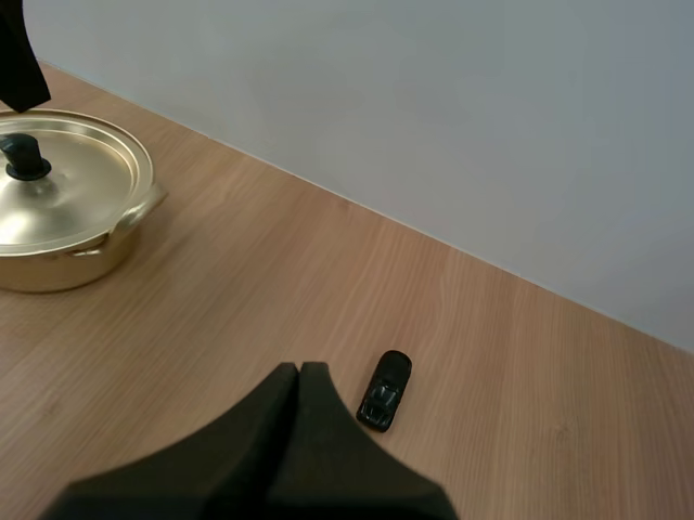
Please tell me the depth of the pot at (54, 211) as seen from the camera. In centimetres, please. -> 29.4
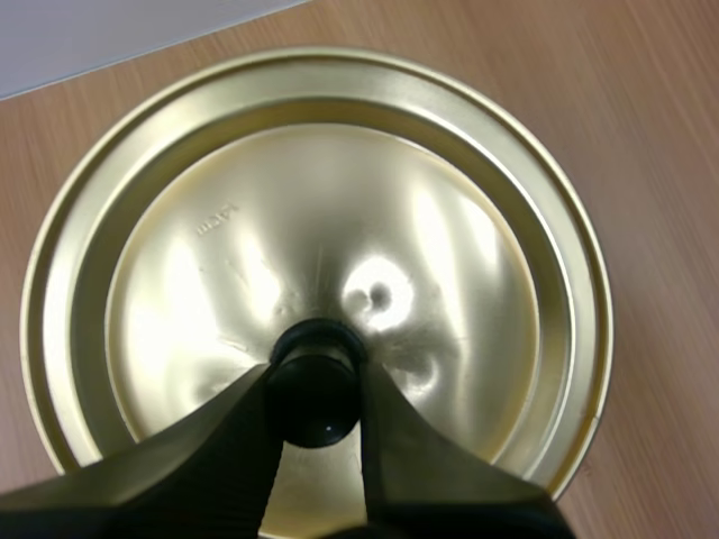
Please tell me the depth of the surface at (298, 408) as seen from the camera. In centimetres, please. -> 11.1
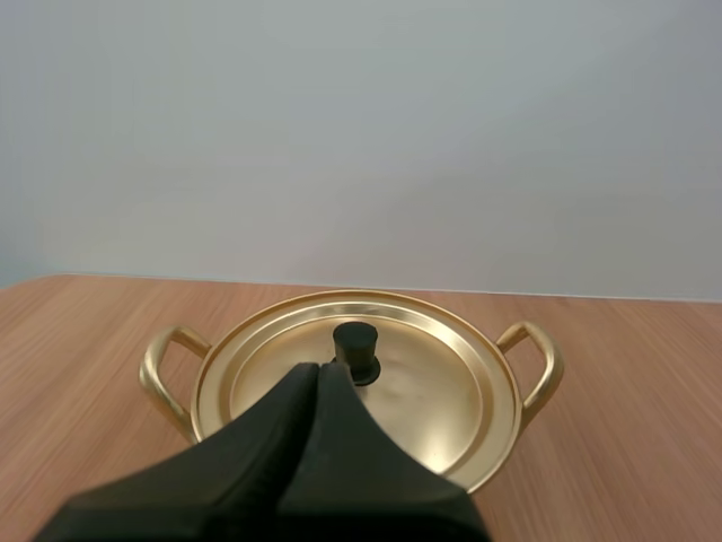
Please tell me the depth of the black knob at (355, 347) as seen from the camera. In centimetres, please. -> 21.3
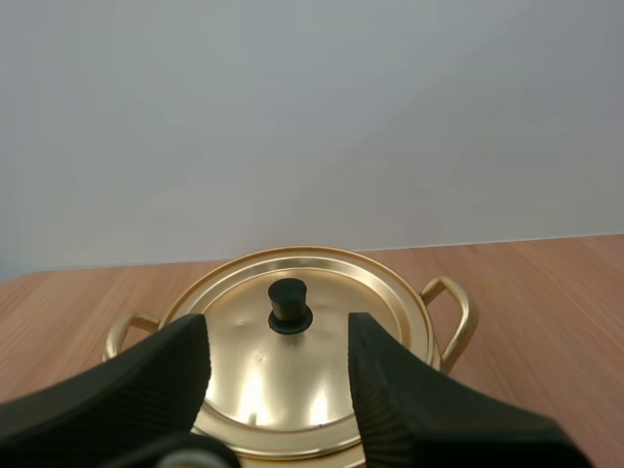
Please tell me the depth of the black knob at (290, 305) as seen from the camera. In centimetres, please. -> 21.0
